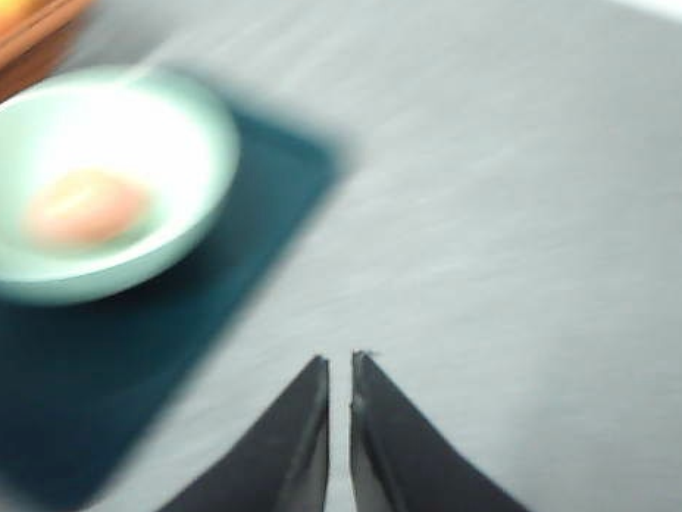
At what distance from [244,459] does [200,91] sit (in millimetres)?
417

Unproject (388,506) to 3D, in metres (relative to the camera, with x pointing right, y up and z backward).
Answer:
(0.006, -0.030, -0.082)

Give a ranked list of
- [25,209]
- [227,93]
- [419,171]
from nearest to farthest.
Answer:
[25,209], [419,171], [227,93]

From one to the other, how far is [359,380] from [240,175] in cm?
32.5

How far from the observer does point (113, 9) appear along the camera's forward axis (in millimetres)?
526

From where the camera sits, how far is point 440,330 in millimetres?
374

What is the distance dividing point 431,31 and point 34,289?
0.389 metres

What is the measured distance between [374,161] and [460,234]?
3.17 inches

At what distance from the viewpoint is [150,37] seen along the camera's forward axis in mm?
509

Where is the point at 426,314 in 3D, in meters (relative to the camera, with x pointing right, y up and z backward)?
(0.049, -0.033, -0.379)

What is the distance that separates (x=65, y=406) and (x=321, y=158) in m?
0.213

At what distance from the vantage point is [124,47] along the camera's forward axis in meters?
0.498

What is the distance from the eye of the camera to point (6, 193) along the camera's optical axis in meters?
0.355

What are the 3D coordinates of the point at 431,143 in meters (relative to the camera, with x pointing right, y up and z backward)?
(0.064, 0.080, -0.468)

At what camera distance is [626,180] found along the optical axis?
0.464 metres

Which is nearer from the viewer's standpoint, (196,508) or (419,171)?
(196,508)

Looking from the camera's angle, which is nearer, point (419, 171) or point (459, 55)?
point (419, 171)

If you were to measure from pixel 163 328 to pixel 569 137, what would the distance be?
31.9cm

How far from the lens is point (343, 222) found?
1.357ft

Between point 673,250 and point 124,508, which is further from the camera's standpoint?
point 673,250

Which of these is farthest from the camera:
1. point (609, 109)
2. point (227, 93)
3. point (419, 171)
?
point (609, 109)

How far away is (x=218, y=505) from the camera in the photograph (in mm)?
77

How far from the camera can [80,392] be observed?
326 mm
